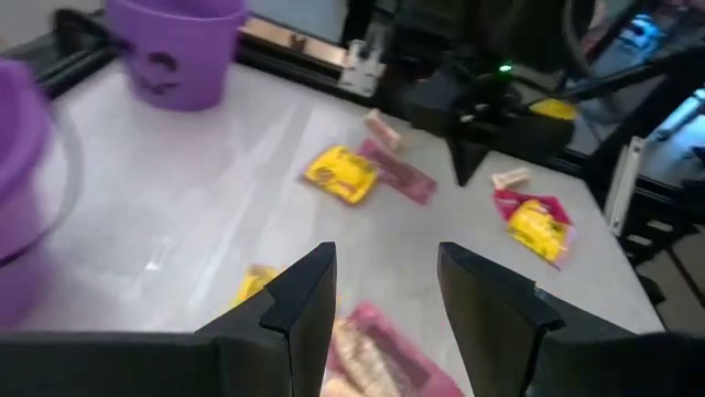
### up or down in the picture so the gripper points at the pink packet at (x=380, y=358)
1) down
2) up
1) down

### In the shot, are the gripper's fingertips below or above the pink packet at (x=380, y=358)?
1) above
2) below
1) above

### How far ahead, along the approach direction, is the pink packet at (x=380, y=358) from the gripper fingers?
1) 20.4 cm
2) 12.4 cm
2) 12.4 cm

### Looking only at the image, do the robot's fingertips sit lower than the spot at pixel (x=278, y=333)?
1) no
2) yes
1) no

